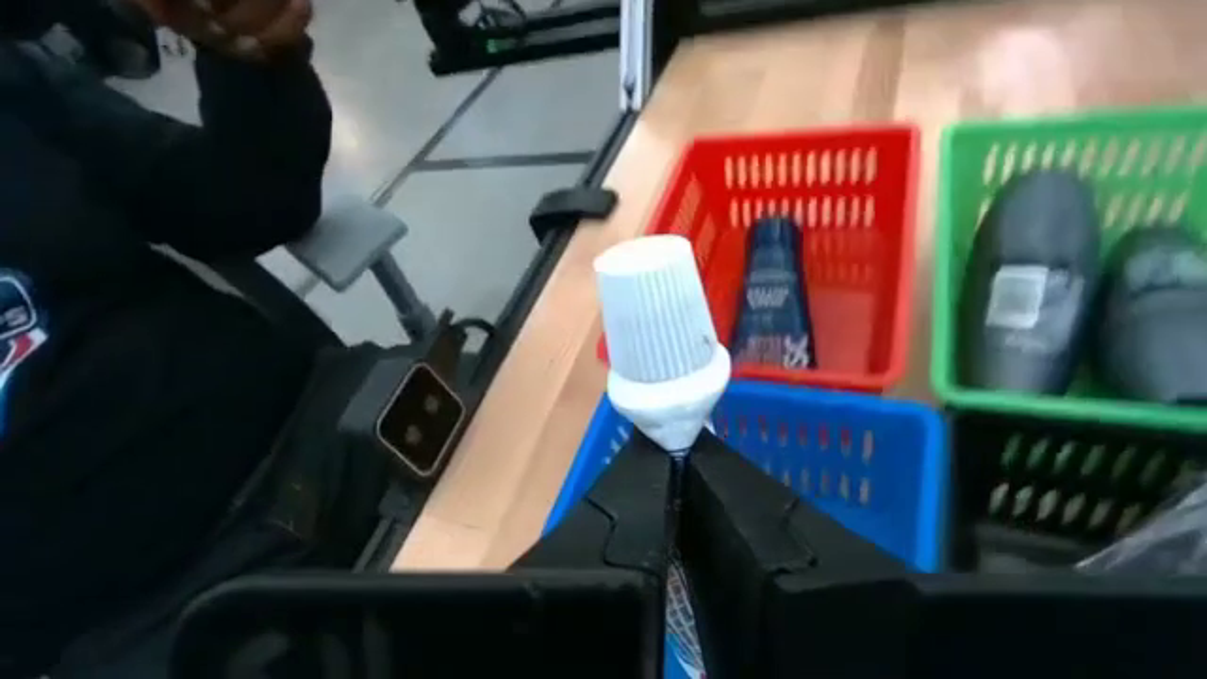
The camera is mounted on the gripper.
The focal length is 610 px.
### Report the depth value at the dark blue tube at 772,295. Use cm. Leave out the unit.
28.0

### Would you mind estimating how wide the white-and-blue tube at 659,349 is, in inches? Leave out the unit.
0.7

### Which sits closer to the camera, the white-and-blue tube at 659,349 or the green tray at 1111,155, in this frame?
white-and-blue tube

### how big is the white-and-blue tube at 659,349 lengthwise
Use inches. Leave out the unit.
1.3

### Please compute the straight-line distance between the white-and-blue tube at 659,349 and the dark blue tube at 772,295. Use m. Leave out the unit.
0.203

